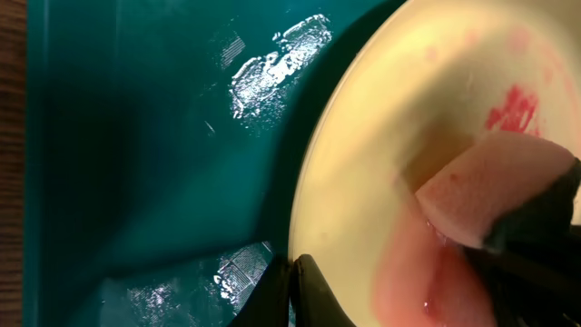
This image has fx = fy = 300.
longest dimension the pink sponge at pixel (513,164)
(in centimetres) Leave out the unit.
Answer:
4.9
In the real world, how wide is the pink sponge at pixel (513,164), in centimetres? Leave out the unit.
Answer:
2.6
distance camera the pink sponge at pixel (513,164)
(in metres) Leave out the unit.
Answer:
0.103
